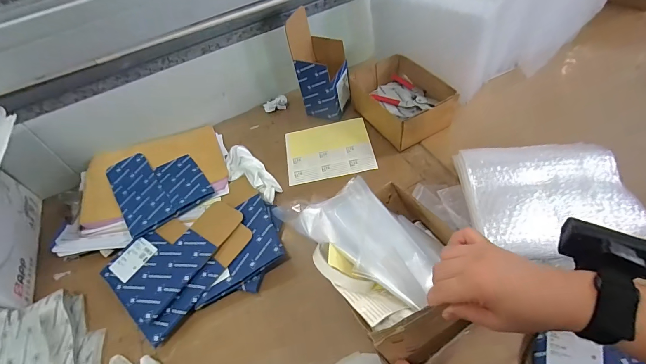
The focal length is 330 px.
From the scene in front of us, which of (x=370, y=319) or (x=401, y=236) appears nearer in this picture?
(x=370, y=319)

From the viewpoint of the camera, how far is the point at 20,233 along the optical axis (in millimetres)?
650

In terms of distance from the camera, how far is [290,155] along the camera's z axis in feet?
2.46

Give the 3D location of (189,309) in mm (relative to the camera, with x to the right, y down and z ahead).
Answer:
(-220, 209, 540)

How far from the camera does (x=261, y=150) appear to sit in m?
0.78

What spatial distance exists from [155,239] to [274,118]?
1.323 feet

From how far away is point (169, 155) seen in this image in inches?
30.19

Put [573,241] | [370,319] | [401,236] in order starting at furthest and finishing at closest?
1. [401,236]
2. [370,319]
3. [573,241]

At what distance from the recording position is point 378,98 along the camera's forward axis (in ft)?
2.46

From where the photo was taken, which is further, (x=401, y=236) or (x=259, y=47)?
(x=259, y=47)

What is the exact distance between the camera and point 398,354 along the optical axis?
346mm

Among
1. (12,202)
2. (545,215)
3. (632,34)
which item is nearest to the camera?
(545,215)

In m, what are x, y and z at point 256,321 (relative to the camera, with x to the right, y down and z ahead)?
(-0.109, 0.229, 0.538)

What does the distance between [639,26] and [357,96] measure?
89.1 centimetres

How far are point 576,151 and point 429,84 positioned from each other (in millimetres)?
308

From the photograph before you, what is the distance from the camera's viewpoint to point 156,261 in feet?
1.93

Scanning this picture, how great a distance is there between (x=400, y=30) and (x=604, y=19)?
2.570 feet

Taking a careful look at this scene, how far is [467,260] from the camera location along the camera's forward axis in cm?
29.6

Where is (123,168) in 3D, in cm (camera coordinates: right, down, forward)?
(-45.2, -3.1, 74.2)

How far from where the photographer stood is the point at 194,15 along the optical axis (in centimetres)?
63.5

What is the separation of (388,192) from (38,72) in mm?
667

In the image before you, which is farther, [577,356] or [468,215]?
[468,215]

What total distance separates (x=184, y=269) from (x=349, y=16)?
68.0 centimetres
